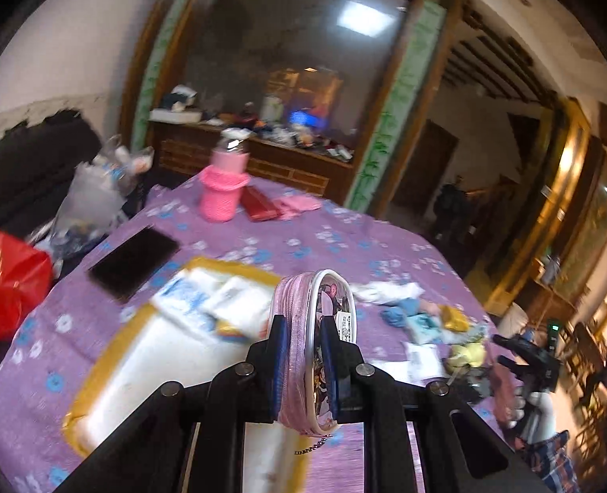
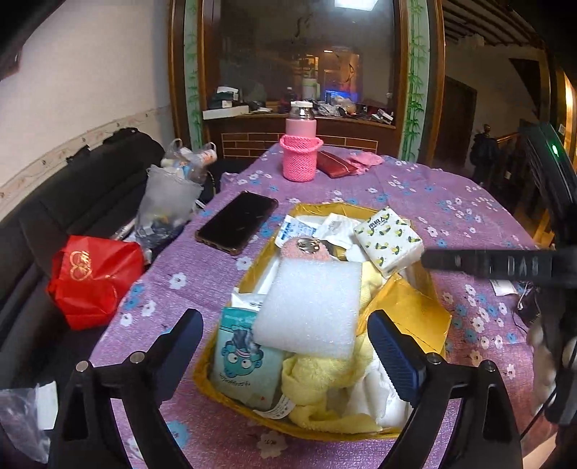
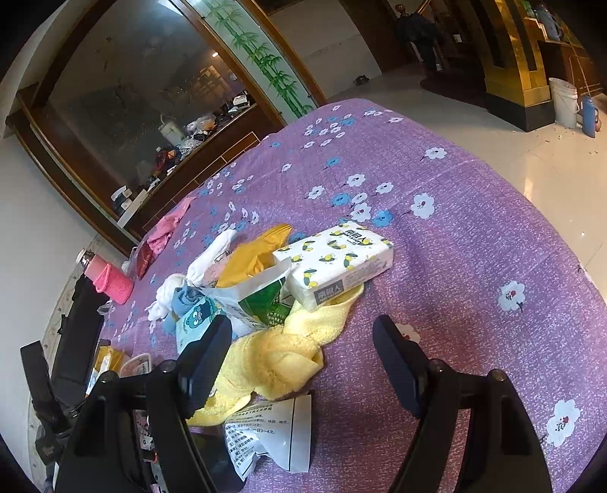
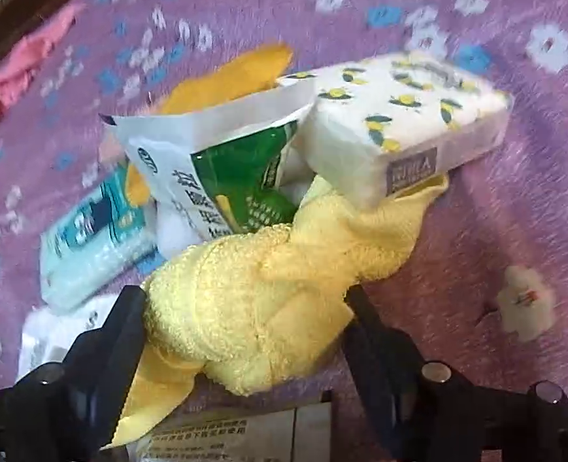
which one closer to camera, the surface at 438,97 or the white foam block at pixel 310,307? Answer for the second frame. white foam block at pixel 310,307
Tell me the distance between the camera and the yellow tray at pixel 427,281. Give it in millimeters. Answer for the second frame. 206
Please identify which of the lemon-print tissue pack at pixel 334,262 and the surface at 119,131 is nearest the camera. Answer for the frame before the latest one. lemon-print tissue pack at pixel 334,262
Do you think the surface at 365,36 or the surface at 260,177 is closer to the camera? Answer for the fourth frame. surface at 260,177
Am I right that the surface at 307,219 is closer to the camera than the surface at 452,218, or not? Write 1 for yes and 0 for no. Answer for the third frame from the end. 1
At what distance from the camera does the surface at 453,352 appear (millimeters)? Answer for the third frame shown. 104
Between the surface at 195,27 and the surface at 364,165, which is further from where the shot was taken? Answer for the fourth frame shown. surface at 195,27
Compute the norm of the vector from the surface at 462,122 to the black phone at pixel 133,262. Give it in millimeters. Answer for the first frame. 4759
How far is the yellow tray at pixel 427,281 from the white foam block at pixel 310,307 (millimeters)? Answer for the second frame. 150
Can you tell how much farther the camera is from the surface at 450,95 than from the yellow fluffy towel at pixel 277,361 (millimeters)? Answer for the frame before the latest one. 1528
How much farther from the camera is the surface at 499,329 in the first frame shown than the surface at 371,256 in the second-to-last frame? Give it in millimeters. 1664
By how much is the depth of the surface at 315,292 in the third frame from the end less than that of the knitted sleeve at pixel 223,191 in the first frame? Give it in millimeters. 287
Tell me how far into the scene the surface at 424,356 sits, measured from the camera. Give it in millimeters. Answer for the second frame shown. 66
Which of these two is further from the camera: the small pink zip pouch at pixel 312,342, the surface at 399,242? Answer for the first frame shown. surface at 399,242
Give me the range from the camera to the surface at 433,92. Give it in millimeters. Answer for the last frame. 121
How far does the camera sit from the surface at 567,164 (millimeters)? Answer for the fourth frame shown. 119
